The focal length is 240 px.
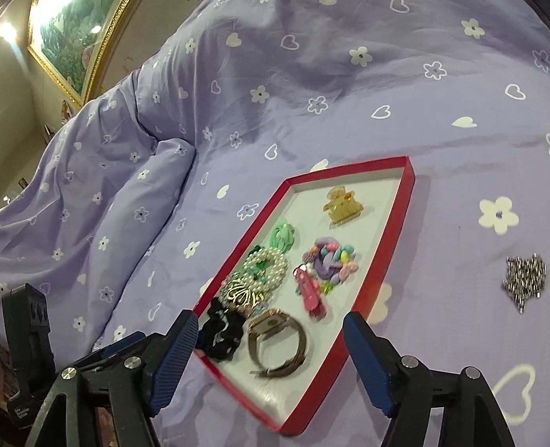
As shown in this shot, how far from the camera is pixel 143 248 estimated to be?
614 millimetres

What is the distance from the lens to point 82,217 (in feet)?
2.038

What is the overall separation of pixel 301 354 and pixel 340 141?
0.330 meters

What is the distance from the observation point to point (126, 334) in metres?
0.400

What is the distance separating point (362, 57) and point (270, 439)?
55.7 cm

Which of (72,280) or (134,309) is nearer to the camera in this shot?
(134,309)

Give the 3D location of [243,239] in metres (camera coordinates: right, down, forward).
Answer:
(-0.045, 0.022, 0.347)

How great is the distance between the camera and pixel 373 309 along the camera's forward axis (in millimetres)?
174

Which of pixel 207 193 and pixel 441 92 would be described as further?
pixel 207 193

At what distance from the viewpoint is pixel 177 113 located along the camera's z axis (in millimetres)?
671

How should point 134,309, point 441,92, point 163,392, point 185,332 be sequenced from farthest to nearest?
point 134,309 > point 441,92 > point 185,332 > point 163,392

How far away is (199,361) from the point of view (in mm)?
244

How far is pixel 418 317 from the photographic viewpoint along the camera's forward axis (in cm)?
14.5

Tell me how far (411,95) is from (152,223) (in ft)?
2.281

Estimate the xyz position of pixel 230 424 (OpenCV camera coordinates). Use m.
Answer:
(-0.038, 0.171, 0.153)

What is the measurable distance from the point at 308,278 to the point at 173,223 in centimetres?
51.3

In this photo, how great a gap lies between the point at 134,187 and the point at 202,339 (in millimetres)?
587

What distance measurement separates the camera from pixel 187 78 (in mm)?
555

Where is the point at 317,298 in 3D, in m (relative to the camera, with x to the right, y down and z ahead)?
(0.037, 0.064, 0.201)

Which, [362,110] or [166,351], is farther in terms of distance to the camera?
[362,110]

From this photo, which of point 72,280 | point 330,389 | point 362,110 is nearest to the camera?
point 330,389

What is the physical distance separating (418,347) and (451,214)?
128mm

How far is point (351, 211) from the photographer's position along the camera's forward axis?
0.266 metres
